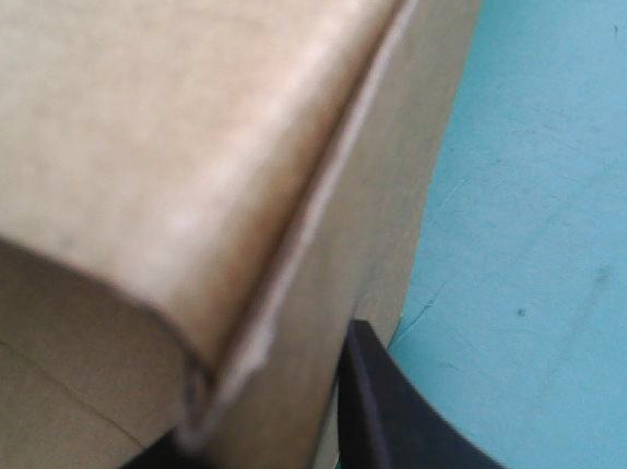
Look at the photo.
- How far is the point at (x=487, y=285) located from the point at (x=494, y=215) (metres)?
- around 0.032 m
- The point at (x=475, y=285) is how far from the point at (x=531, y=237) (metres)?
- around 0.032 m
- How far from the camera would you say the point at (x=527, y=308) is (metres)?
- around 0.221 m
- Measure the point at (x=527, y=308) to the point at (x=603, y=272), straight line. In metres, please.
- around 0.034 m
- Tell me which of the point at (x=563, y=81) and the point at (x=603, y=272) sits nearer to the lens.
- the point at (x=603, y=272)
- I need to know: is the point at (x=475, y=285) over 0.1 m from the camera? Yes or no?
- yes
